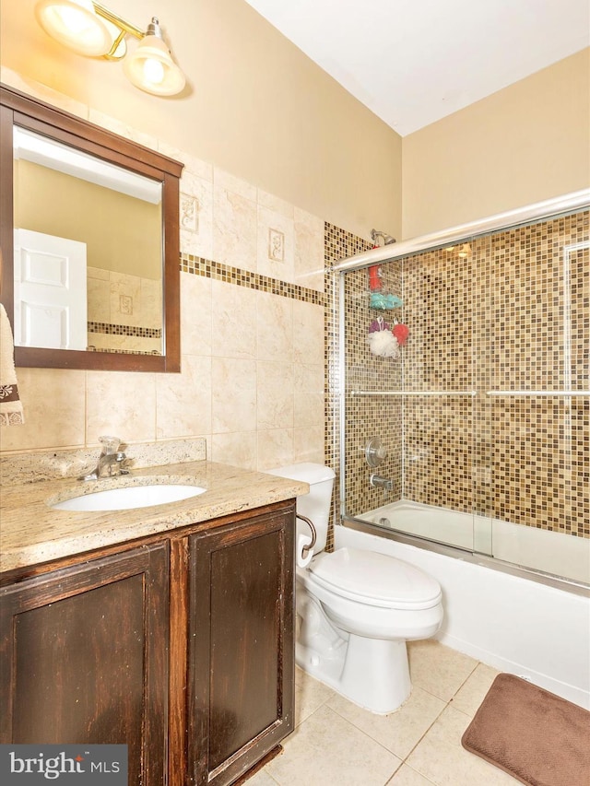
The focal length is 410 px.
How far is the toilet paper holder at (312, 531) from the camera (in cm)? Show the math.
Edges: (298, 513), (305, 557)
Real size ≈ 15.0 cm
Apparent size = √((305 - 298)² + (557 - 513)²) = 45 px
Distance = focal length · real size / apparent size = 410 · 15.0 / 45 = 136.7 cm
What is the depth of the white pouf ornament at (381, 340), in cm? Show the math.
Edges: (382, 317), (382, 358)
Real size ≈ 24.4 cm
Apparent size = 358 - 317 = 41 px
Distance = focal length · real size / apparent size = 410 · 24.4 / 41 = 244.0 cm
